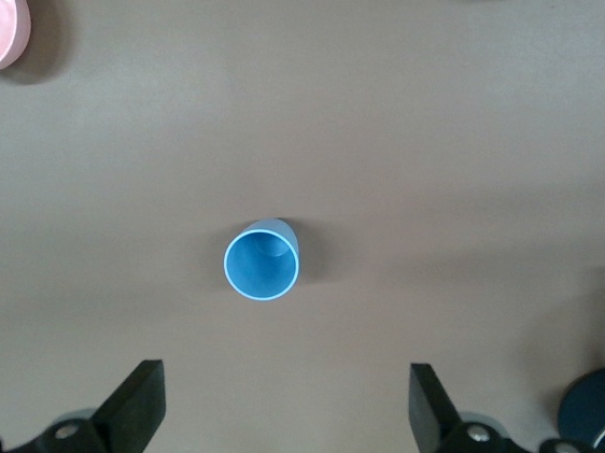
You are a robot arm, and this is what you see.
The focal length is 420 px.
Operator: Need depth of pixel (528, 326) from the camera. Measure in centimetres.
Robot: 54.9 centimetres.
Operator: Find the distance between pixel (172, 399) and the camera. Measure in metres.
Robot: 0.610 metres.
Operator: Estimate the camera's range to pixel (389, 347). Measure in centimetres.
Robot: 56.8 centimetres.
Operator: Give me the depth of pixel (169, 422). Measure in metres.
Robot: 0.621 metres.
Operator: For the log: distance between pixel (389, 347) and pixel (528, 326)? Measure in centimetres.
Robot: 18.9 centimetres.
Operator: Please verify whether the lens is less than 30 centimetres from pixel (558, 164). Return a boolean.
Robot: False
